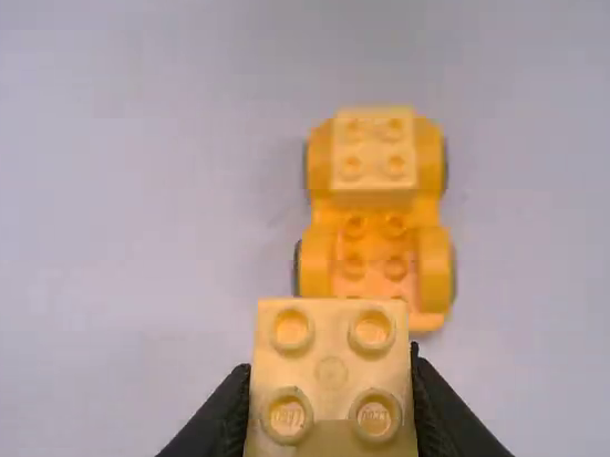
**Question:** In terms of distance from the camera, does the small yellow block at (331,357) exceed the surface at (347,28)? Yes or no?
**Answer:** No.

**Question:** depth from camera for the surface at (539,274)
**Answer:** 17.3 cm.

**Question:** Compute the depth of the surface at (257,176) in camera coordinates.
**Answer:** 21.4 cm.

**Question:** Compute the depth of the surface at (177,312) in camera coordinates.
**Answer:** 19.2 cm.

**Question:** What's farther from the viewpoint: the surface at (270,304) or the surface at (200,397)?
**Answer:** The surface at (200,397).

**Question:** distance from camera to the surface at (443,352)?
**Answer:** 16.7 cm.

